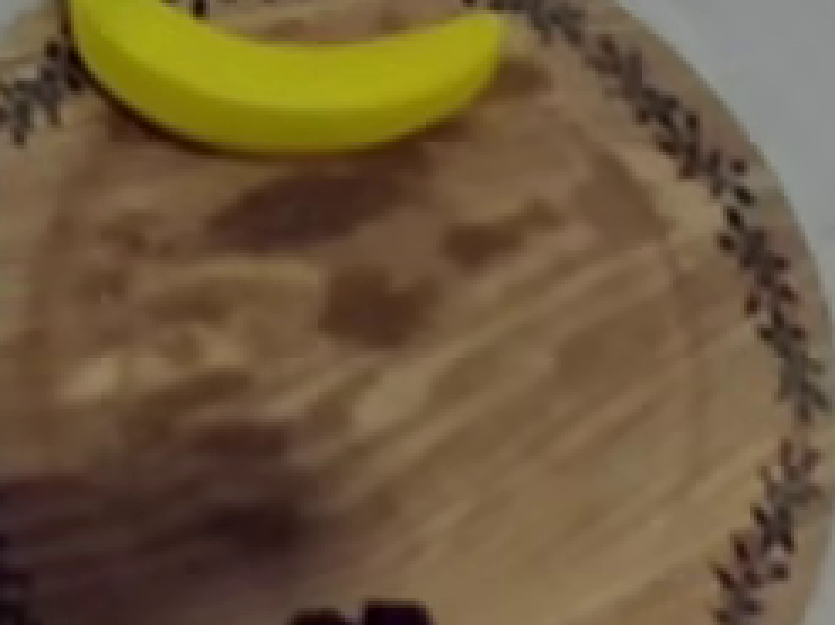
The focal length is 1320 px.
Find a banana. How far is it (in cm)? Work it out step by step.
Position in the image: (248, 96)
Edge pixels: (72, 32), (472, 101)
Size in pixels = √((472 − 72)² + (101 − 32)²) = 406 px
Physical size ≈ 12.7 cm
Depth = focal length × physical size / size in pixels = 1320 × 12.7 / 406 = 41.3 cm
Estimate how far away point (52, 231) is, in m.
0.38
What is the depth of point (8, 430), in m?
0.36
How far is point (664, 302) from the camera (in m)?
0.43
